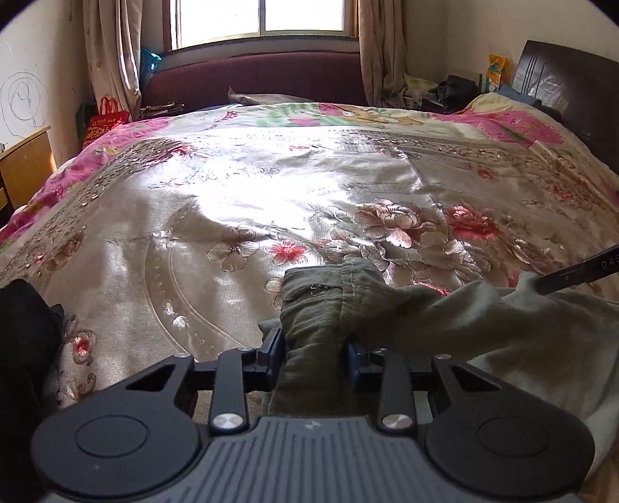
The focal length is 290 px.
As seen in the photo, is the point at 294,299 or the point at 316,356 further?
the point at 294,299

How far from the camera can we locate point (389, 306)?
0.509ft

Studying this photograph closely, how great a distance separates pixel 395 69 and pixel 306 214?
2.016m

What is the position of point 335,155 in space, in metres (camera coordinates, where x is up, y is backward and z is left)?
(0.214, -0.514, -0.045)

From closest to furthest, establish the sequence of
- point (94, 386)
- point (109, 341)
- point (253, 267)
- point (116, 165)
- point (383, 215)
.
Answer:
point (94, 386)
point (109, 341)
point (253, 267)
point (383, 215)
point (116, 165)

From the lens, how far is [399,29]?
4.822ft

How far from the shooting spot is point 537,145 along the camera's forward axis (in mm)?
648

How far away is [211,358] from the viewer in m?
0.188

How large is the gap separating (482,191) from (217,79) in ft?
6.166

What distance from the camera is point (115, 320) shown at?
8.08 inches

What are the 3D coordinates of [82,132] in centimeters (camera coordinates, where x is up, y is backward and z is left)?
(102.1, -145.1, 170.1)

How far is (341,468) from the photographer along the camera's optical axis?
0.046 metres

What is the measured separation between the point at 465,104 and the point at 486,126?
60.7cm

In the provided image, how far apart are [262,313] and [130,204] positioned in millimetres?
265

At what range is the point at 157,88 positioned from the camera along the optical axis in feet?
4.988

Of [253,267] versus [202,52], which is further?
[202,52]

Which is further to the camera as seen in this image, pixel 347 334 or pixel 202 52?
pixel 202 52

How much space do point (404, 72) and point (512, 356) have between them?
2261 millimetres

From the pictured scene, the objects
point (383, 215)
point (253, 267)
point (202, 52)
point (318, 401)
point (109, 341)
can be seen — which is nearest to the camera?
point (318, 401)

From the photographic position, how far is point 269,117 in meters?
0.834

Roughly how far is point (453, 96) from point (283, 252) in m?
1.545

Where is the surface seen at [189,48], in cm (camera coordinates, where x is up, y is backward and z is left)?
(161.6, -150.5, 89.0)

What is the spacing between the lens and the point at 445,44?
5.265 feet
